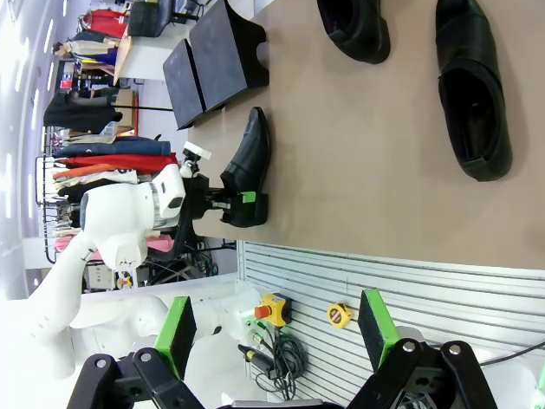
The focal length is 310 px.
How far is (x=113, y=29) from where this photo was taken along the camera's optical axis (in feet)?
11.171

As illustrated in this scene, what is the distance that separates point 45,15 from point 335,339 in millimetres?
7196

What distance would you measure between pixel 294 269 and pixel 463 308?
0.497m

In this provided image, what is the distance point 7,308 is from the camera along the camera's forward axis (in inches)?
52.76

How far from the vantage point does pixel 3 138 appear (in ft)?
12.229

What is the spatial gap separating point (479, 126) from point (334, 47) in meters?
0.326

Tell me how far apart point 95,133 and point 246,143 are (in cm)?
149.7

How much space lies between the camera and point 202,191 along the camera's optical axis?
1.903 ft

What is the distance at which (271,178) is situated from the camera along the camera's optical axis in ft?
2.352

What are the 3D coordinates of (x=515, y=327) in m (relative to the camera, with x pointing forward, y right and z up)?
(0.392, 0.416, -0.207)

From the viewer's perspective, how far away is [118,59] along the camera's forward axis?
3.380 m

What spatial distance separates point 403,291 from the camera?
595 mm

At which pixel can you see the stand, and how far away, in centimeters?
(215, 61), 73.3 centimeters

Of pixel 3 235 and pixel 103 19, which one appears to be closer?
pixel 103 19

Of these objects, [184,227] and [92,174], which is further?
[92,174]

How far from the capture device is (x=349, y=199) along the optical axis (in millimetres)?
537

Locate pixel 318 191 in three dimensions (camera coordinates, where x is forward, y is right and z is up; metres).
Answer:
(0.598, 0.088, 0.026)

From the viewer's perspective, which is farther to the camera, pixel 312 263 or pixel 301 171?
pixel 312 263
